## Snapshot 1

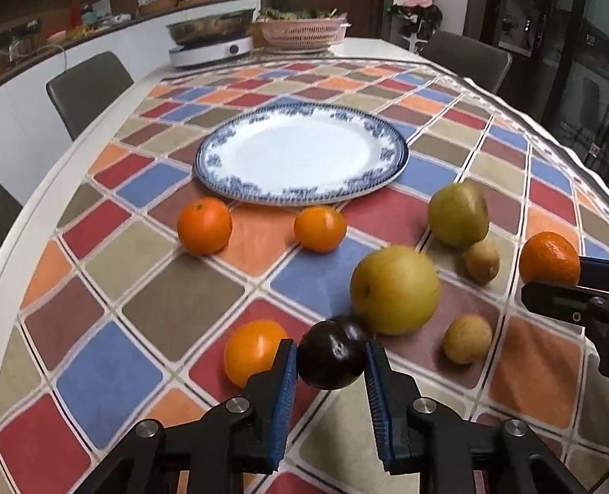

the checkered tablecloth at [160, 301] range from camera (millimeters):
187
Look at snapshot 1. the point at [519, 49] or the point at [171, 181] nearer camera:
point at [171, 181]
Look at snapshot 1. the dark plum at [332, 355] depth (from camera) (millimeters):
106
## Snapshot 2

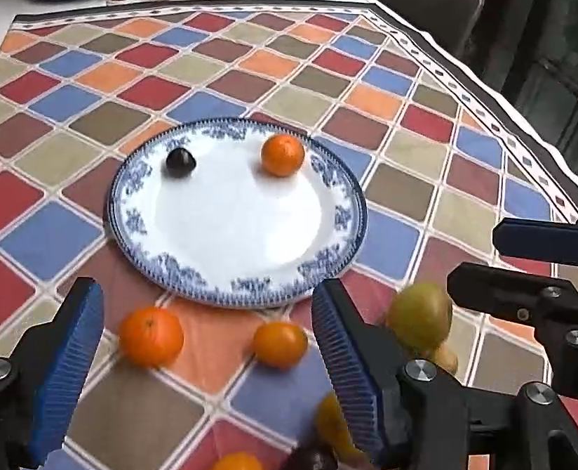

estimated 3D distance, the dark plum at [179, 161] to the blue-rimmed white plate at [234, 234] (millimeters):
84
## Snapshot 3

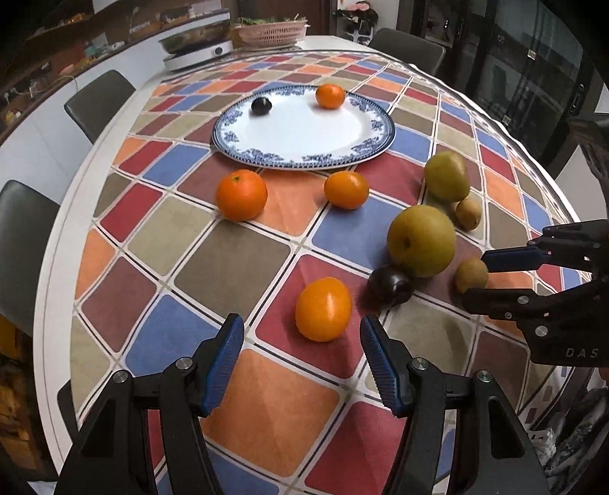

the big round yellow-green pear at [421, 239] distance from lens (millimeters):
124
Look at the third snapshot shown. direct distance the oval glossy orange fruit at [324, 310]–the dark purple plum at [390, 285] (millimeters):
42
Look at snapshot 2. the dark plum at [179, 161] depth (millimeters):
365
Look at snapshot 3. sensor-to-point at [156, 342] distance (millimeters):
134
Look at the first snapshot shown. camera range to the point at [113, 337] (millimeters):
168
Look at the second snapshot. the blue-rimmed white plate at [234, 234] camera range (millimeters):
343
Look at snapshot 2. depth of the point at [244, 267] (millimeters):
323
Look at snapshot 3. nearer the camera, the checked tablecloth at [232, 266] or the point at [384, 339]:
point at [384, 339]
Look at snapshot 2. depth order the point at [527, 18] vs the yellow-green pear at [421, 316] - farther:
point at [527, 18]
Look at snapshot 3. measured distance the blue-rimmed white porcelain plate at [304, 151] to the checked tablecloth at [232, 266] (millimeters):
133
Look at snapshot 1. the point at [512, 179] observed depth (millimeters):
284
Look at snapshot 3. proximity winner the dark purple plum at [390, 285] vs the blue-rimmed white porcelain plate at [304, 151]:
dark purple plum
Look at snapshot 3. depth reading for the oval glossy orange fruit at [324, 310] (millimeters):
121
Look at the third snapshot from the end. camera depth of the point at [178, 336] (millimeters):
169
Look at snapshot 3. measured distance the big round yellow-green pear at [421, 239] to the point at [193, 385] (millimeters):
134
